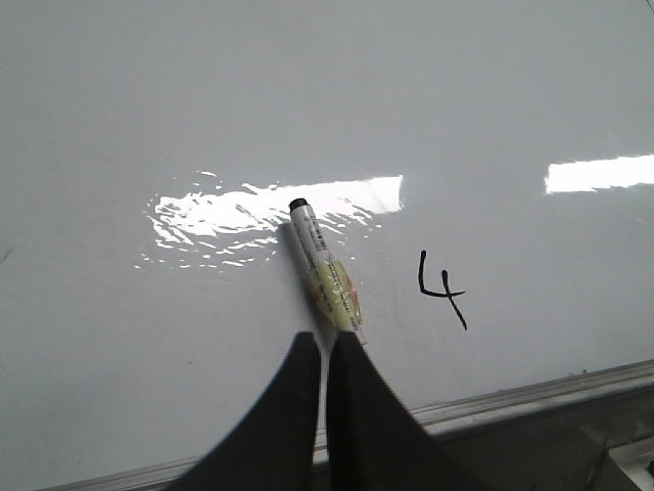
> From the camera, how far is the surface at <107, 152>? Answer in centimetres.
About 33.3 cm.
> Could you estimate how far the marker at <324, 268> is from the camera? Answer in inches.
About 12.9 in.
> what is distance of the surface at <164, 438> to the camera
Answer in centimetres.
About 28.2 cm.
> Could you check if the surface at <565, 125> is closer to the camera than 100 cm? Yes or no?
Yes.
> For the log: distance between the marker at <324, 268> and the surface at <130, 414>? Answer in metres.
About 0.139 m.
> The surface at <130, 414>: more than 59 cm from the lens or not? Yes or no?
No.
